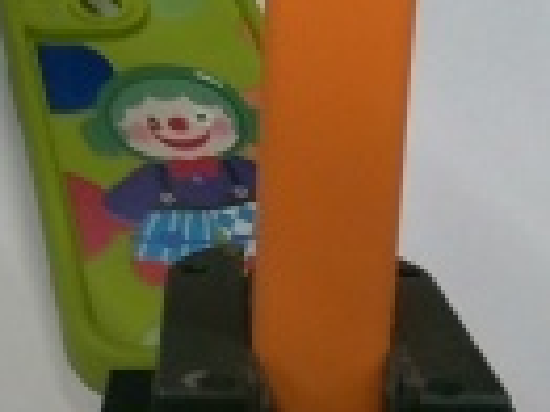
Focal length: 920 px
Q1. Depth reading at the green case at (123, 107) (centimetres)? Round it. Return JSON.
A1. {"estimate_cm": 23}

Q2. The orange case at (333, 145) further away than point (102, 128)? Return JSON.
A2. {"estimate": false}

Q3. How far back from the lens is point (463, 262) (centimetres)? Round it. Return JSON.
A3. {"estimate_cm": 24}

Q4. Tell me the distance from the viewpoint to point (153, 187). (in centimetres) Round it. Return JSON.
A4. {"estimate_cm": 22}

